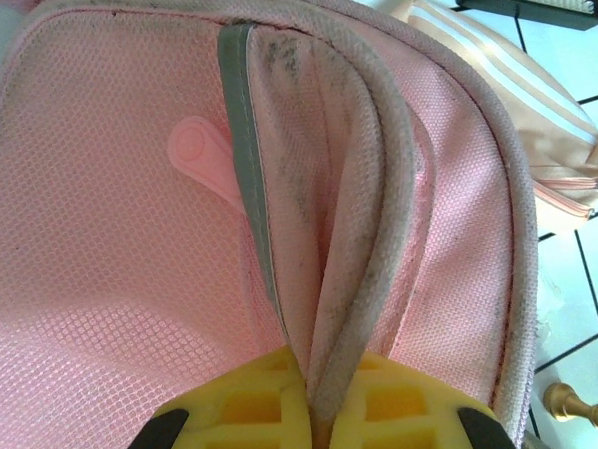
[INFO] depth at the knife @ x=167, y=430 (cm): no knife in this image
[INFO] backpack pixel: x=107, y=300
